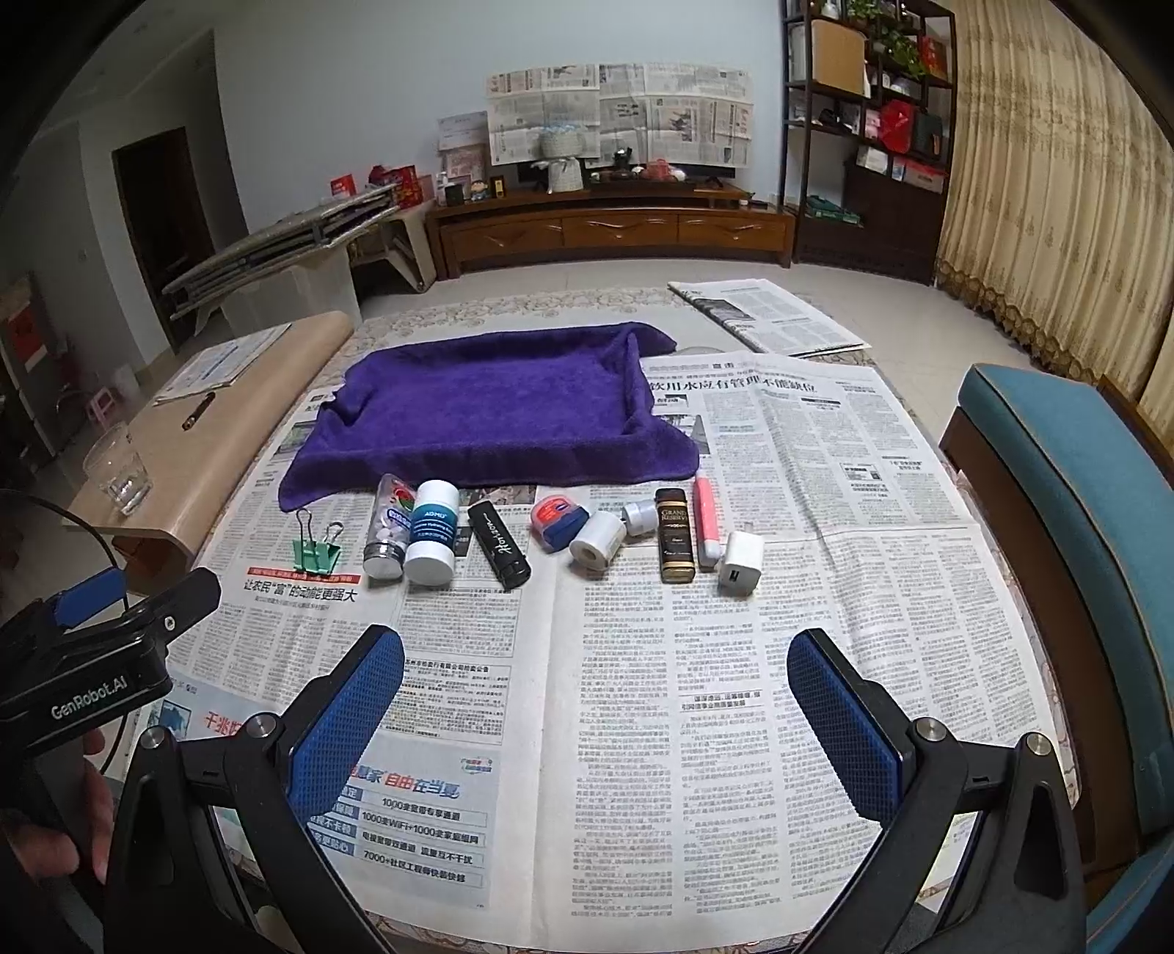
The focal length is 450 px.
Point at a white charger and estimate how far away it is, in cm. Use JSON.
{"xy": [739, 563], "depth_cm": 27.4}
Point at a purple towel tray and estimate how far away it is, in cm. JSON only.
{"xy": [500, 412], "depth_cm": 43.7}
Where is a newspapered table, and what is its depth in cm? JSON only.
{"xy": [734, 698], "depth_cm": 24.0}
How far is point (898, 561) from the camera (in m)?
0.287
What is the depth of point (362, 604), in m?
0.296
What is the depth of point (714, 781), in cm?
20.7
